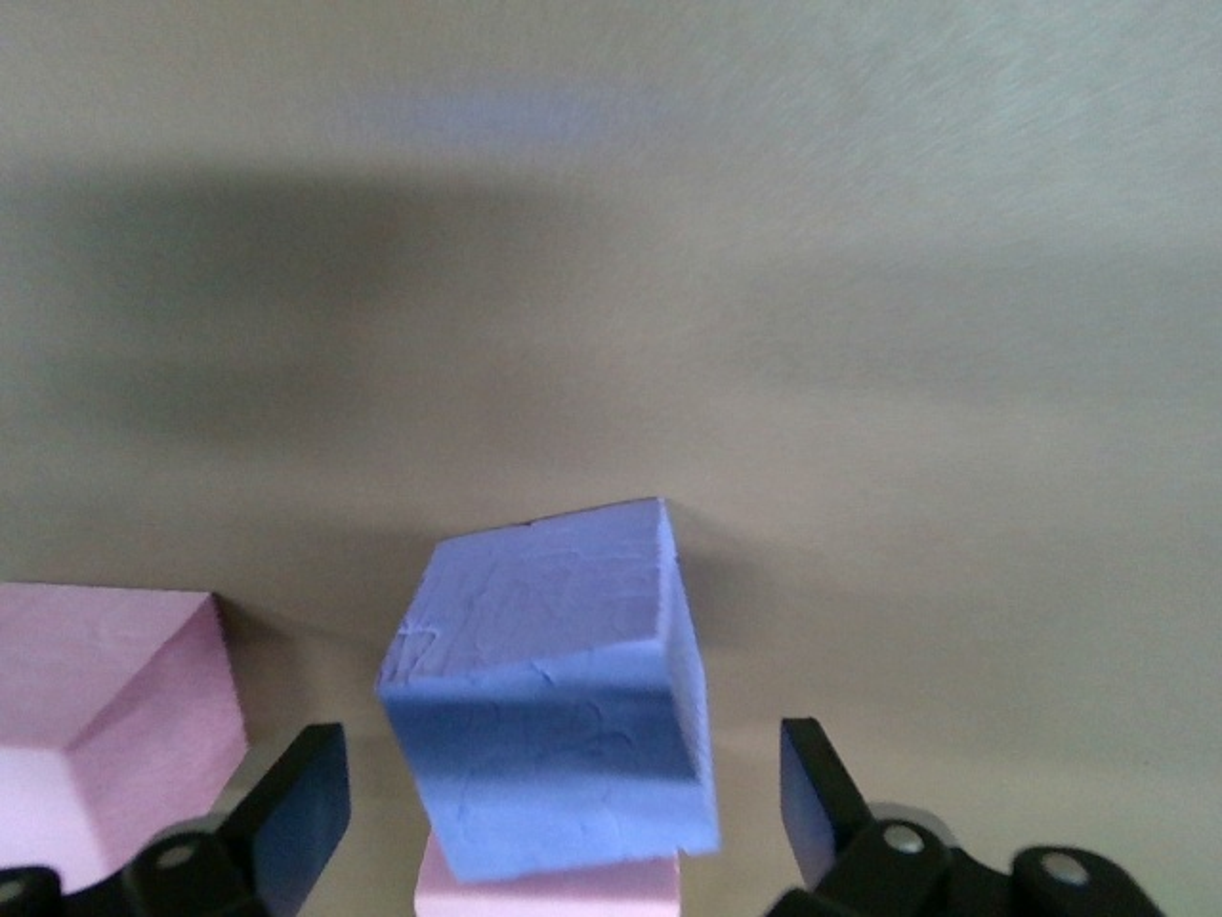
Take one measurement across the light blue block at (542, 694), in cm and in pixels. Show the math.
Real span ≈ 7.8 cm
Edge pixels: (509, 528), (577, 865)
Span in the image = √((577 - 509)² + (865 - 528)²) = 344 px
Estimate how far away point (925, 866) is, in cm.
9.8
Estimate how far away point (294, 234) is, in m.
0.165
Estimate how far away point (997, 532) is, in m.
0.190
